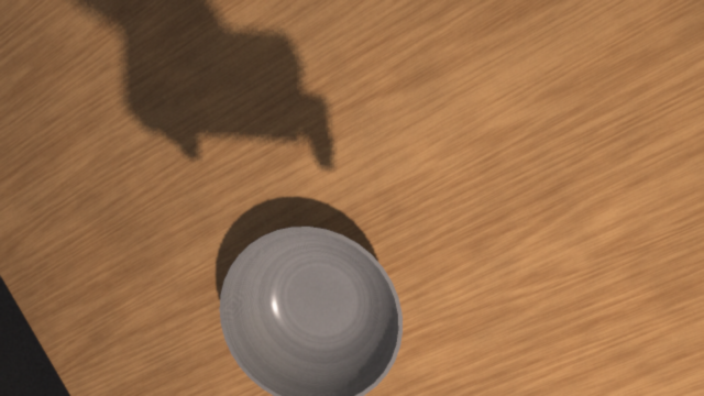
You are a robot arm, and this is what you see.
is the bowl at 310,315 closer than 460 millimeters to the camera yes
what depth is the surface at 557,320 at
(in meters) 0.308 meters.
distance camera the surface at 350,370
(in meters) Maybe 0.319 meters.
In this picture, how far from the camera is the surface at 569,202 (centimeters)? The surface at 569,202 sits about 29.6 centimeters away.
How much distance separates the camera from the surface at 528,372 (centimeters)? Looks like 31.7 centimeters.
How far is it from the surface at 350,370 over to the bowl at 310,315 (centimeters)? Approximately 5.5 centimeters.
